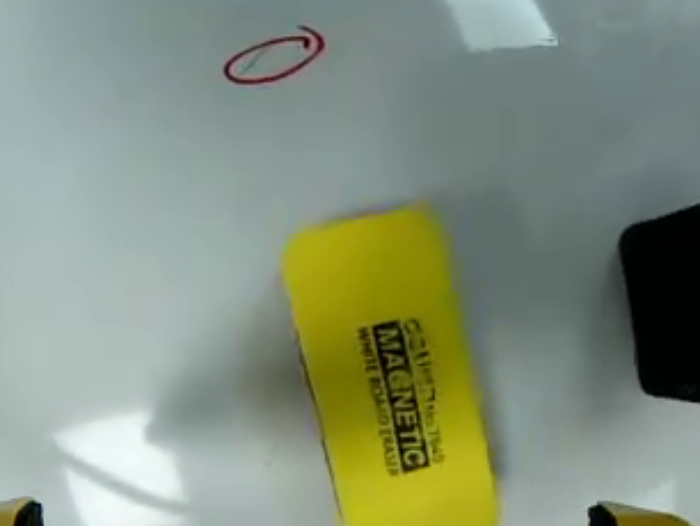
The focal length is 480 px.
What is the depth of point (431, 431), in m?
0.139
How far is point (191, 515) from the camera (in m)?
0.161
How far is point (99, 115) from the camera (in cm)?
16.9
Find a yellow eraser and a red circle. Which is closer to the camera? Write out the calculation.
Yellow eraser: pixel (367, 280), depth ≈ 14.1 cm
Red circle: pixel (312, 40), depth ≈ 17.3 cm
Compare the depths: 14.1 < 17.3
Closer to the camera: yellow eraser
